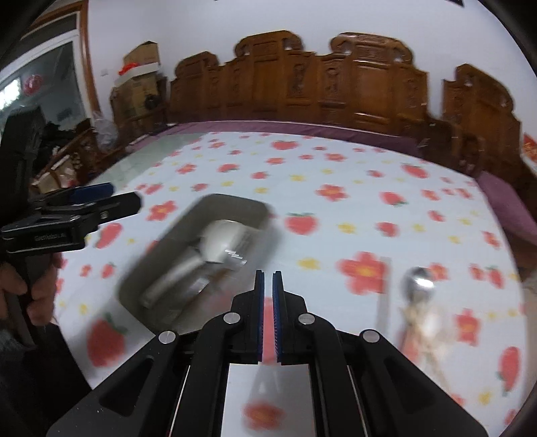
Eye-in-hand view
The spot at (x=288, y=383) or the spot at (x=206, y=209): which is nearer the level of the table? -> spot at (x=288, y=383)
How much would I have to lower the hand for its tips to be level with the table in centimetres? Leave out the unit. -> 10.3
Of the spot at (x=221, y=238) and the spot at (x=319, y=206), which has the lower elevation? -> spot at (x=319, y=206)
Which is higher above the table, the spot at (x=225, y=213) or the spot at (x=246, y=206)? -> spot at (x=246, y=206)
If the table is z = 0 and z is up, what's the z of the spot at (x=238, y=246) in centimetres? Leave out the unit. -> 1.6
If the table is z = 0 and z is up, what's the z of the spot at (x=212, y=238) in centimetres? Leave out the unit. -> 2.5
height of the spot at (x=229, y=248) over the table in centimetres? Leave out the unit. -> 1.6
